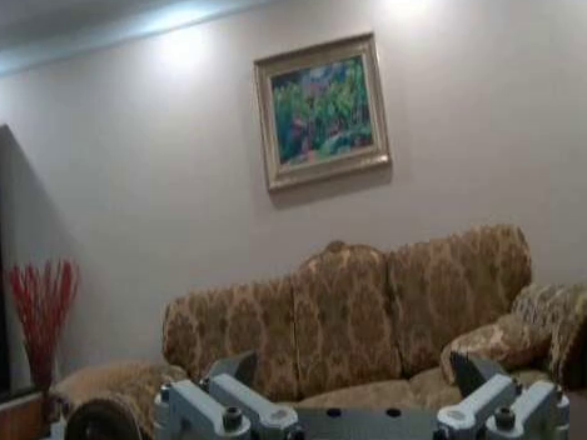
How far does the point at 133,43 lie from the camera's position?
9.739ft

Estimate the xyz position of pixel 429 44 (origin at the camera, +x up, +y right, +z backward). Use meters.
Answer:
(0.877, 0.909, -2.627)

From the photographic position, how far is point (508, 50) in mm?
2532

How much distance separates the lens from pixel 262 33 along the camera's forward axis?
9.254 feet

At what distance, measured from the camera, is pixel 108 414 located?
69.34 inches

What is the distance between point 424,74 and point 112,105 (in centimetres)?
215.1

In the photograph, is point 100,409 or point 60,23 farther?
point 60,23

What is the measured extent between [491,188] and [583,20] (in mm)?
1032

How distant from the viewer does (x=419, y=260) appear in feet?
7.233

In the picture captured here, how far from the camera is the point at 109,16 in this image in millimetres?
3013

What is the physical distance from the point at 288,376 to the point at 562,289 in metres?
1.368

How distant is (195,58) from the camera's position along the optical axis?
9.449ft

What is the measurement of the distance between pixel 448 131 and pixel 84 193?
2477mm

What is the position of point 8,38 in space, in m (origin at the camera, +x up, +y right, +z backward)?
(0.979, -2.036, -3.121)

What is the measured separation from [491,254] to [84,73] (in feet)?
9.343

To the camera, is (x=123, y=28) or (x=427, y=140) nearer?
(x=427, y=140)

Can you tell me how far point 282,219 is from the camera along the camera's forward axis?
267.6cm

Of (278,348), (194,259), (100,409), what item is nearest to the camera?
(100,409)

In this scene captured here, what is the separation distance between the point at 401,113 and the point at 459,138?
0.400m

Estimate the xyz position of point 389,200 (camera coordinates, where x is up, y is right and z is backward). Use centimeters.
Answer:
(9.4, 62.7, -258.1)

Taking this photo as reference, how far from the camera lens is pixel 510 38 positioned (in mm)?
2537

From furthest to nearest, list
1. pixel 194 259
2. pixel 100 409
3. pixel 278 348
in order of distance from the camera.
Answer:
1. pixel 194 259
2. pixel 278 348
3. pixel 100 409

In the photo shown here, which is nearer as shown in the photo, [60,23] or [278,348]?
[278,348]
